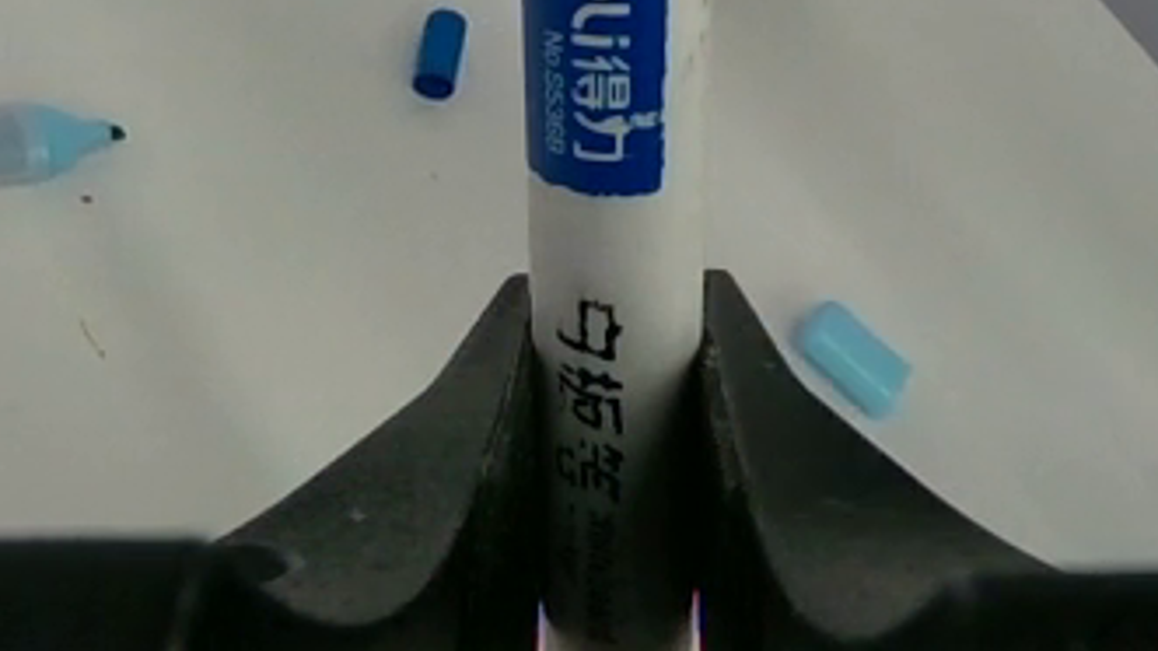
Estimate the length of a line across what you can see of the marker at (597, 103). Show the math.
Actual span ≈ 1.4 cm
Edges: (526, 103), (701, 103)
Span in pixels = 701 - 526 = 175 px
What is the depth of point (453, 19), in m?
0.498
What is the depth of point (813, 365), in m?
0.492
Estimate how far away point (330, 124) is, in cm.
45.7
